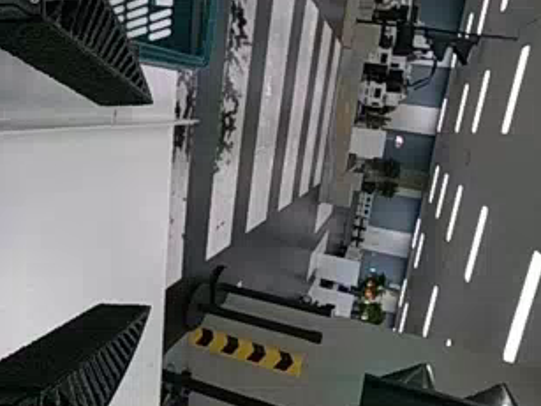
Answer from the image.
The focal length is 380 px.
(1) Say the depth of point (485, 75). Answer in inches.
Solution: 305.4 inches
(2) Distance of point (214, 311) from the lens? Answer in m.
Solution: 2.564 metres
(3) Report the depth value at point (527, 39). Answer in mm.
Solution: 5412 millimetres
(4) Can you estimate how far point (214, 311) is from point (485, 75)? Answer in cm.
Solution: 789.0 centimetres
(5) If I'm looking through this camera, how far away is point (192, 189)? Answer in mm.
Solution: 2319 millimetres
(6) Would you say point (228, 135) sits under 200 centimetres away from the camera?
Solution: no
